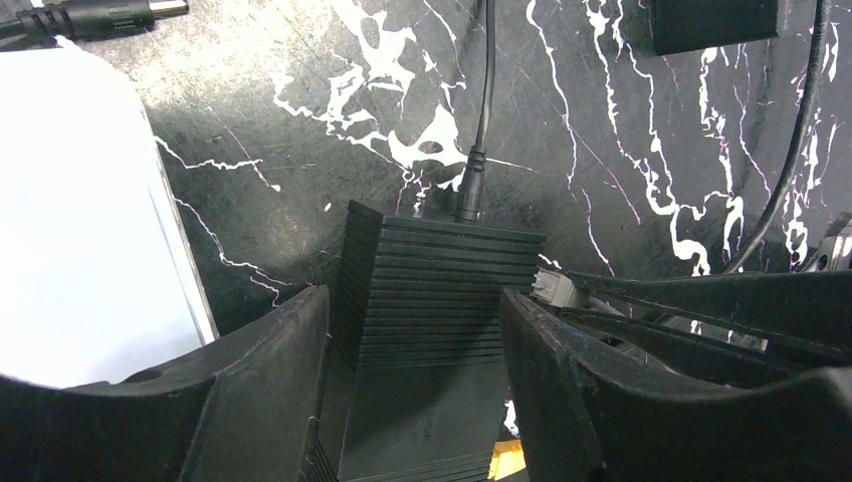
<question>Are my finger tips less than 20 cm off from the white-grey box near (80, 221)?
A) Yes B) No</question>
<answer>A</answer>
<question>How far is the fingertip position from the switch near (442, 291), in cm?</question>
<answer>1.3 cm</answer>
